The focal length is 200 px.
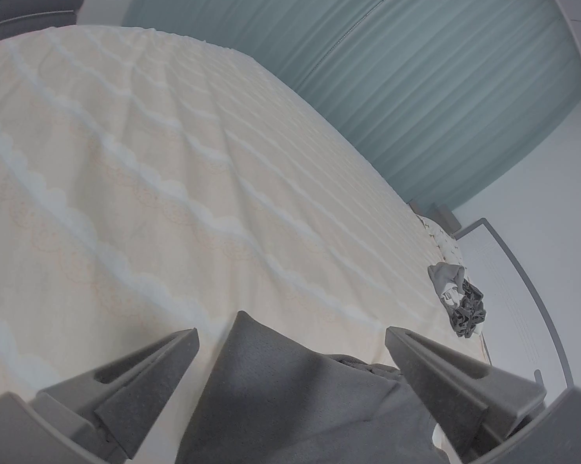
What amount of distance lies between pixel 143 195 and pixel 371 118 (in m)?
1.558

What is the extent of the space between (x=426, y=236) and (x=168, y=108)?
1320 mm

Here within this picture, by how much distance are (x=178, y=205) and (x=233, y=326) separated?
0.327 feet

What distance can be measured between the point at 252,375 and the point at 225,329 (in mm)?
34

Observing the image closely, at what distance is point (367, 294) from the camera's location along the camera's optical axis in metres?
0.265

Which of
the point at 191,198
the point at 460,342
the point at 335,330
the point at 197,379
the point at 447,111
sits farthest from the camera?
the point at 447,111

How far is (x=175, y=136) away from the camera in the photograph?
18.3 cm

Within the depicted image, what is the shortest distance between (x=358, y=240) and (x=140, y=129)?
0.343 m

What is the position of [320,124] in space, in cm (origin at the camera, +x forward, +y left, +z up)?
(84.8, -13.5, 48.7)

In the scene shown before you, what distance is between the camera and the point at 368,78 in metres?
1.111

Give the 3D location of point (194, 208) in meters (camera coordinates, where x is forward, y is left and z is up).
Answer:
(0.155, 0.078, 0.020)

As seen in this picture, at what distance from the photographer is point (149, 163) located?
0.146 metres

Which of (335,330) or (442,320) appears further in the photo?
(442,320)

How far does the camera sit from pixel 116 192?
115 millimetres

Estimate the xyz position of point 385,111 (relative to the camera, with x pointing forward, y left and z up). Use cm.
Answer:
(123.0, -67.6, 85.2)

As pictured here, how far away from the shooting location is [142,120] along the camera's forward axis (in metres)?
0.164

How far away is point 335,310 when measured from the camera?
0.201 metres

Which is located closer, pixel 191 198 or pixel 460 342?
pixel 191 198

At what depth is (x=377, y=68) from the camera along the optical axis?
1054mm

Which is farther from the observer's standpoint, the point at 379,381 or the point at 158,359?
the point at 379,381

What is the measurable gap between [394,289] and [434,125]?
151.4cm

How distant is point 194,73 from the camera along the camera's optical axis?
0.310 m

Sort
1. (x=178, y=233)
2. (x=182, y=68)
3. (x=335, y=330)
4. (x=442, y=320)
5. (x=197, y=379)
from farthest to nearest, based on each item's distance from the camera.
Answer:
(x=442, y=320), (x=182, y=68), (x=335, y=330), (x=178, y=233), (x=197, y=379)
